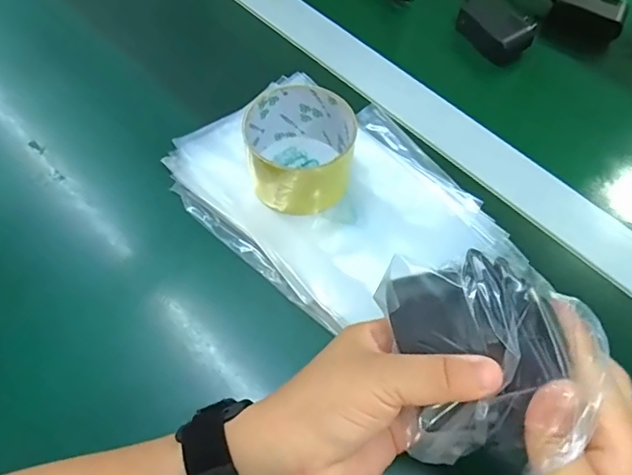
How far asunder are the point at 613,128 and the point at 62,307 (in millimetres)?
688

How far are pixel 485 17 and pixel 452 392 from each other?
418mm

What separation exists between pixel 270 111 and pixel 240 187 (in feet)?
0.208

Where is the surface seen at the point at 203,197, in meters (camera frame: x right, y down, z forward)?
(-0.088, -0.031, 0.393)

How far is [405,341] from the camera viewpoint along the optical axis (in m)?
0.234

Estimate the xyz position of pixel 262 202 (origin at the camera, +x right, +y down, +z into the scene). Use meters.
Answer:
(-0.041, -0.027, 0.386)

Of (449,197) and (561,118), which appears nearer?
(449,197)

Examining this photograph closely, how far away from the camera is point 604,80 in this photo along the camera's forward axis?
0.578 metres

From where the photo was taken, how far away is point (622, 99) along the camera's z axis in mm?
585

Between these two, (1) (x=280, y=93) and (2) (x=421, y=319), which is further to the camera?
(1) (x=280, y=93)

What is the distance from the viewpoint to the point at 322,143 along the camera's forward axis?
0.422 metres

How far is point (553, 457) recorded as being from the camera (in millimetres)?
194

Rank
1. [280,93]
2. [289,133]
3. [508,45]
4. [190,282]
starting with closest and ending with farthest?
[280,93] → [289,133] → [508,45] → [190,282]

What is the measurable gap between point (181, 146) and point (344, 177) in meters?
0.139

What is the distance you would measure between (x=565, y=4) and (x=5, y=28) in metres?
0.633

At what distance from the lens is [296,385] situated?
23.7cm

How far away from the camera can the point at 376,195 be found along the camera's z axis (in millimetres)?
397

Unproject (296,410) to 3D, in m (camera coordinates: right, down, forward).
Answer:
(-0.008, 0.077, 0.223)

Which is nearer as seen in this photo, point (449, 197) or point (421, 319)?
point (421, 319)

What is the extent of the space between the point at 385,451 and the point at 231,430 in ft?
0.252

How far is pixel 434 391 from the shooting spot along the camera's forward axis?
214 mm

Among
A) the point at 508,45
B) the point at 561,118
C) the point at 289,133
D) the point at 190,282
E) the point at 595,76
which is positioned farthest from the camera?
the point at 190,282

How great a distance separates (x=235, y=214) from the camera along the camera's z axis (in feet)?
1.275
